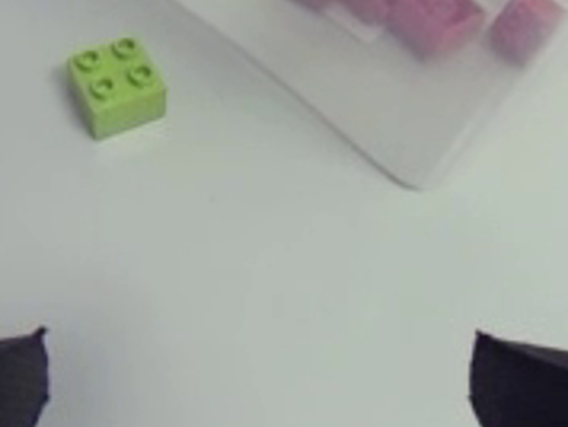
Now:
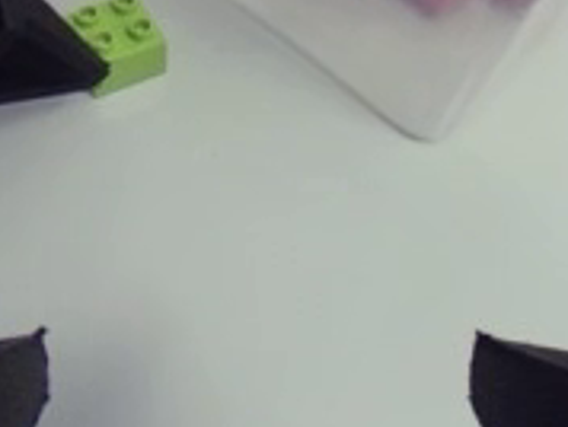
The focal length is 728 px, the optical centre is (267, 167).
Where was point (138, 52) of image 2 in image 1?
[139, 98]
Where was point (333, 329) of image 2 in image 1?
[322, 372]
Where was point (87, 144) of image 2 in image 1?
[84, 181]
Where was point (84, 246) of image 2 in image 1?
[79, 284]
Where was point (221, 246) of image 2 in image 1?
[214, 287]
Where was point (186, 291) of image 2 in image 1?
[179, 331]
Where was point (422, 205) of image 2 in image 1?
[412, 249]
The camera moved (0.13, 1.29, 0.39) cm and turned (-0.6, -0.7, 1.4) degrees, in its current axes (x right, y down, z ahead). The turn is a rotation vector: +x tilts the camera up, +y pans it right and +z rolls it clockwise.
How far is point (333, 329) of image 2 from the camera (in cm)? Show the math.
Same point in image 1: (322, 372)
Lens distortion: too large to triangulate
Depth by eye ≈ 23.6 cm
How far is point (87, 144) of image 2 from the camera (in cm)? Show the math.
Same point in image 1: (84, 181)
Lens distortion: small
With the camera's turn undone = (84, 181) rotated by (0.6, 0.7, -1.4) degrees = (94, 178)
Disparity in y = 178 - 144 = 34 px
Pixels from centre = 178 - 167 = 11 px
Depth = (focal length · move down - pixels from centre · move ahead) / disparity = (728 · 1.29 - 11 · 0.39) / 34 = (939.12 - 4.29) / 34 = 934.83 / 34 = 27.5 cm
